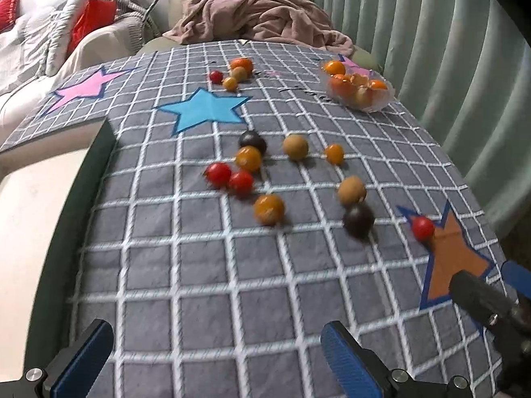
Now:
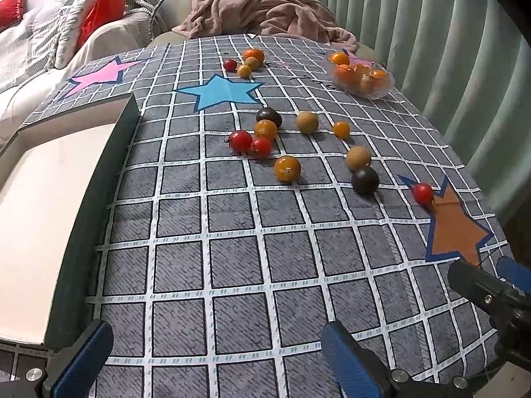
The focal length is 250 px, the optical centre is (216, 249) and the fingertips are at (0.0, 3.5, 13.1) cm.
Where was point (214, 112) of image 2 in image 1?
[194, 135]
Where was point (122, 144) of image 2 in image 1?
[94, 177]
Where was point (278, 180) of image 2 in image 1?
[258, 222]
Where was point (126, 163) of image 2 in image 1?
[98, 200]
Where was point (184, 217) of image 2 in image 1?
[154, 268]
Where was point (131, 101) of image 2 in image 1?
[104, 126]
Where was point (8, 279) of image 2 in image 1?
out of view
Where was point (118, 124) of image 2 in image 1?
[89, 154]
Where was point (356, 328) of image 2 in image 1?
[334, 391]
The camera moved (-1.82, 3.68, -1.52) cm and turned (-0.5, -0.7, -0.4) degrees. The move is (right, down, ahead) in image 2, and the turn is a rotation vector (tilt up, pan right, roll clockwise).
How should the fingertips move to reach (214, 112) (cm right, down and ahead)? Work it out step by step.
Match in image 1: (194, 135)
Lens distortion: too large to triangulate
Depth ≈ 26.9 cm
Right of the camera ≈ -0.2 cm
Down from the camera ≈ -16.6 cm
From the fingertips = (right, down, depth) - fingertips = (-0.2, -16.6, 26.9) - (0.0, 3.5, 13.1) = (-0.2, -20.1, 13.8) cm
Between the fingers? no
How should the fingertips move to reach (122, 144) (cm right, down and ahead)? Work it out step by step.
Match in image 1: (94, 177)
Lens distortion: too large to triangulate
Depth ≈ 22.6 cm
Right of the camera ≈ -9.5 cm
Down from the camera ≈ -10.7 cm
From the fingertips = (right, down, depth) - fingertips = (-9.5, -10.7, 22.6) - (0.0, 3.5, 13.1) = (-9.5, -14.2, 9.5) cm
Between the fingers? no
